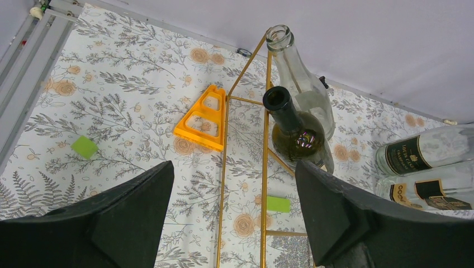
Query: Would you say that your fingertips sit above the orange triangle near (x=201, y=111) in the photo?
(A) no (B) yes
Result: (A)
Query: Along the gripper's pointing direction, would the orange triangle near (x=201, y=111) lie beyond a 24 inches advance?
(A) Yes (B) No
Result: (B)
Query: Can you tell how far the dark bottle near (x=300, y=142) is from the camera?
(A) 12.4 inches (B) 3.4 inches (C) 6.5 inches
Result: (A)
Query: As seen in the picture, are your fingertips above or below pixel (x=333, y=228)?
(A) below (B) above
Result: (B)
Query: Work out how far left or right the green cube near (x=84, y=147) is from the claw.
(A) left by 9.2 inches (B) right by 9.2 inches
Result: (A)
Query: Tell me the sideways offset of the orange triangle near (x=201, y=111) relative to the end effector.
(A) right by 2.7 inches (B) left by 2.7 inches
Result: (B)
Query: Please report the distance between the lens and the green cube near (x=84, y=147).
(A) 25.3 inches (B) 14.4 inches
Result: (B)
